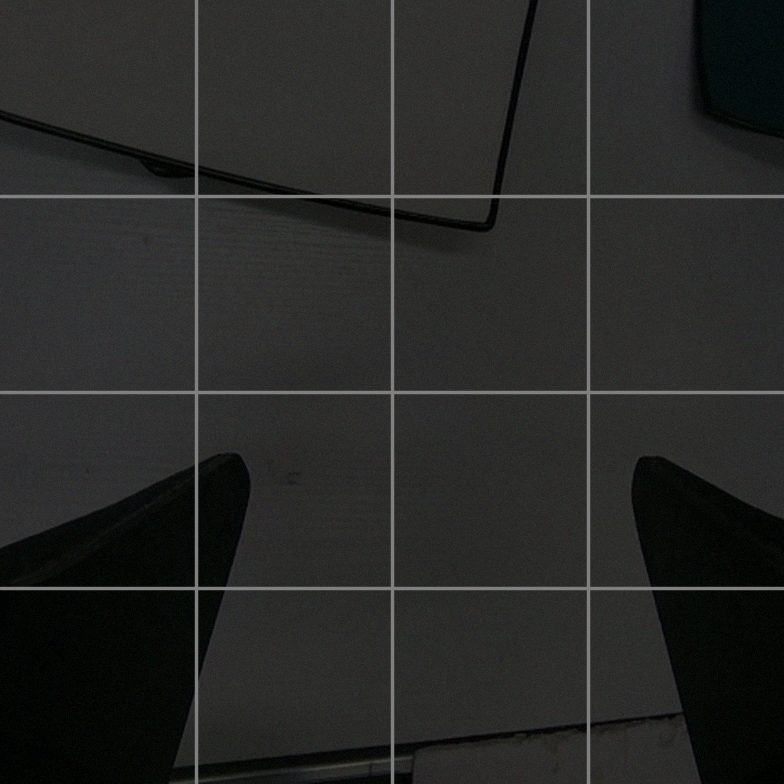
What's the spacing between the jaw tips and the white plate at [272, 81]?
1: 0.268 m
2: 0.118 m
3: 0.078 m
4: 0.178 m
4
